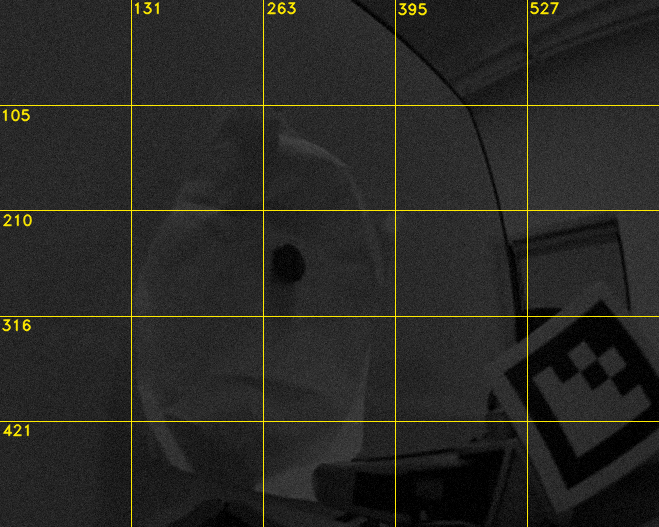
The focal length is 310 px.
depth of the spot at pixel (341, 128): 35.7 cm
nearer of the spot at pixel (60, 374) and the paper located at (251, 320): The spot at pixel (60, 374)
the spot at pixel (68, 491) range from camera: 9.1 cm
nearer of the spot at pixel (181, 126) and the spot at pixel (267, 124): The spot at pixel (181, 126)
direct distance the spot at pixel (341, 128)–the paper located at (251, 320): 25.0 cm
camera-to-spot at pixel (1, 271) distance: 10.3 cm
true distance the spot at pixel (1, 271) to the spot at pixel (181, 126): 15.8 cm
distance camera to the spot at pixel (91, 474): 10.3 cm
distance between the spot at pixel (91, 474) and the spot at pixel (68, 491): 1.6 cm
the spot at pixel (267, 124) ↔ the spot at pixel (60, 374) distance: 25.0 cm
